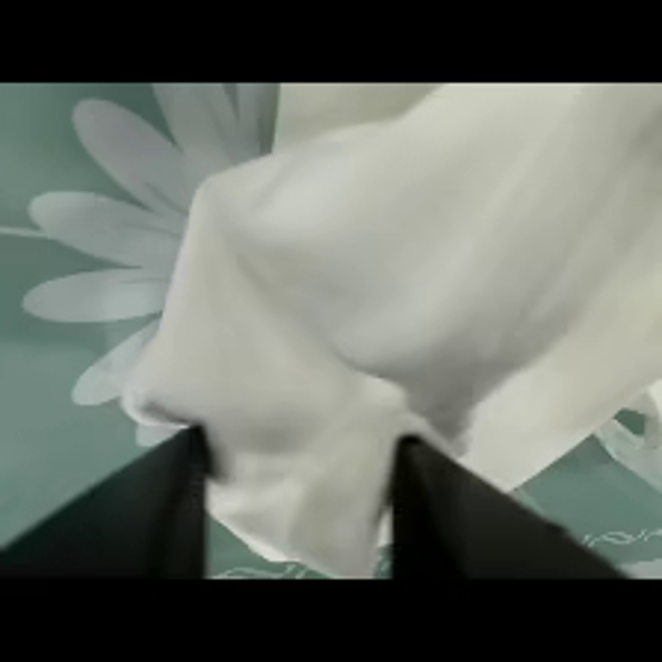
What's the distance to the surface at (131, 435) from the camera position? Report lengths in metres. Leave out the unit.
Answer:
0.191
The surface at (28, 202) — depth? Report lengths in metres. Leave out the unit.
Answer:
0.149
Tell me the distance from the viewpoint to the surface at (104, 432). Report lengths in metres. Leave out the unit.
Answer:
0.188
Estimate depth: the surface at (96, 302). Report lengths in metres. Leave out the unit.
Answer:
0.167
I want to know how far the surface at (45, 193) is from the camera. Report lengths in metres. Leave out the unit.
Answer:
0.150
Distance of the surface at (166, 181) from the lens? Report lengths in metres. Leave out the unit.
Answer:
0.157
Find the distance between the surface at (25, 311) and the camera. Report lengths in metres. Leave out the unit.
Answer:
0.162
